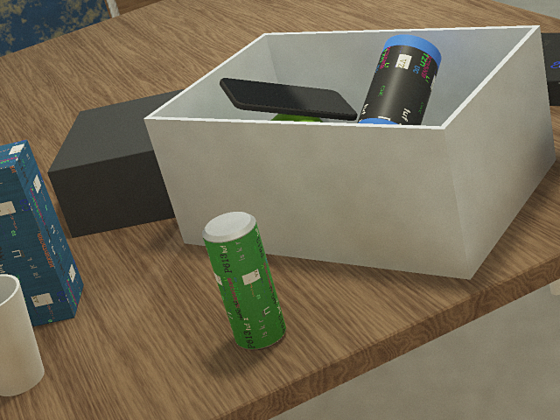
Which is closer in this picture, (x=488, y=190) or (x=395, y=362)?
(x=488, y=190)

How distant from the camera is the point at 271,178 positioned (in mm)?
1087

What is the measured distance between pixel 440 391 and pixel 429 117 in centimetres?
101.1

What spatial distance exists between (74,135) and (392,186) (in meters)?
0.54

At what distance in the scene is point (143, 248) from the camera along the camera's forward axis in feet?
4.07

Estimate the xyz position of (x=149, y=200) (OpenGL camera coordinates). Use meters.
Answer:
(-0.169, 0.012, -1.283)

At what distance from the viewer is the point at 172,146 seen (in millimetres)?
1146

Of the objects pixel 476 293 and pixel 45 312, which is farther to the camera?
pixel 45 312

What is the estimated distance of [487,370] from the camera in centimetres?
213.5

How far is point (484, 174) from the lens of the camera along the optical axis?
40.03 inches

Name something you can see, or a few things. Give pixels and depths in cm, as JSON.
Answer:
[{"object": "box", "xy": [35, 240], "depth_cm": 108.1}, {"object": "phone", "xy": [287, 99], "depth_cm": 116.8}]

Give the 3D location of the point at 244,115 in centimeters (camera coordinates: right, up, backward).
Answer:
(-4.6, 12.3, -129.5)

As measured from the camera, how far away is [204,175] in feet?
3.75

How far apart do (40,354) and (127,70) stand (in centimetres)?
92.7

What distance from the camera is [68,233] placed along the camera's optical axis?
4.359ft

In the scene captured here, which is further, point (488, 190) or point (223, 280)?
point (488, 190)

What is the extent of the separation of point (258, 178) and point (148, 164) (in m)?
0.22

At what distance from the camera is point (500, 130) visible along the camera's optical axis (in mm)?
1041
